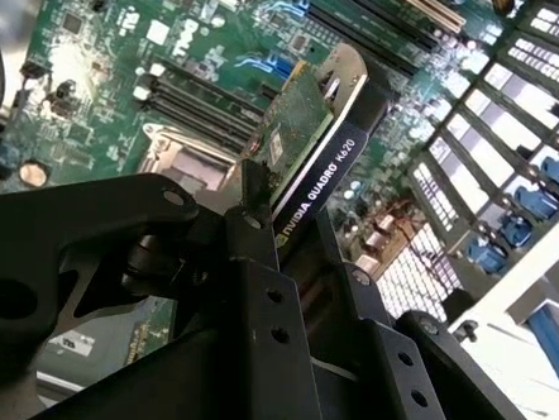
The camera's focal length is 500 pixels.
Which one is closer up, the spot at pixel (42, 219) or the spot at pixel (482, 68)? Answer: The nearer one is the spot at pixel (42, 219).
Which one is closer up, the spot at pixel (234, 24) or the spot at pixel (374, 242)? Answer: The nearer one is the spot at pixel (234, 24).
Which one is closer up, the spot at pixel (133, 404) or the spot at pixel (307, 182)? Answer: The nearer one is the spot at pixel (133, 404).
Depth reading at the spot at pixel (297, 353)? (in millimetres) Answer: 79 mm from the camera.
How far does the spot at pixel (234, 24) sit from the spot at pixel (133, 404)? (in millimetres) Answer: It comes to 310 mm.
